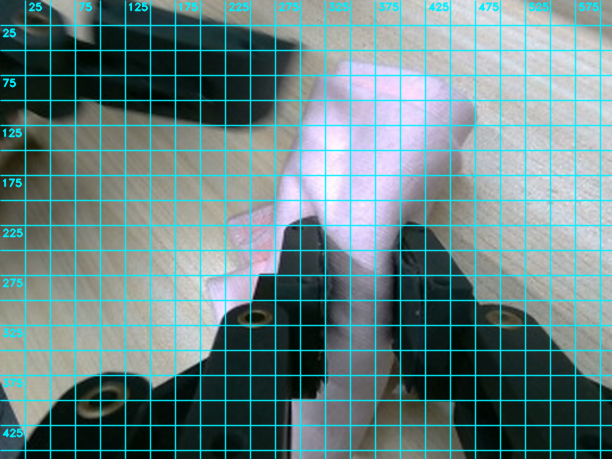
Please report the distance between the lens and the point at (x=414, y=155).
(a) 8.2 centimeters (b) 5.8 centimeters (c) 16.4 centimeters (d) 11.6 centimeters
(a) 8.2 centimeters
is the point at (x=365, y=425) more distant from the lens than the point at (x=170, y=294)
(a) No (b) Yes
(a) No
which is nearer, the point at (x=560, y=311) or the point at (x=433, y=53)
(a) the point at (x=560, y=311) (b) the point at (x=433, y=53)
(a) the point at (x=560, y=311)
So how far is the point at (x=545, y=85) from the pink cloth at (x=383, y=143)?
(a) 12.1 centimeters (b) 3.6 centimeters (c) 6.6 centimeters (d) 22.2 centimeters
(c) 6.6 centimeters
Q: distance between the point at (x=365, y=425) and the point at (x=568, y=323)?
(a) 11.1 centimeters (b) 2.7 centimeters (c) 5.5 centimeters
(c) 5.5 centimeters
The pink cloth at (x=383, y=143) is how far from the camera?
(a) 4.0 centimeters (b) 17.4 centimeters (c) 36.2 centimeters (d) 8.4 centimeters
(d) 8.4 centimeters
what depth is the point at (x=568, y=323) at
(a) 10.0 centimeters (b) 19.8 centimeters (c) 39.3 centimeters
(a) 10.0 centimeters
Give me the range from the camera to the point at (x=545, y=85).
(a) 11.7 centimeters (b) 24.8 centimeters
(a) 11.7 centimeters
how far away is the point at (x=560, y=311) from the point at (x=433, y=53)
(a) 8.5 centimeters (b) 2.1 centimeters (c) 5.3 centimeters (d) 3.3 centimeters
(a) 8.5 centimeters
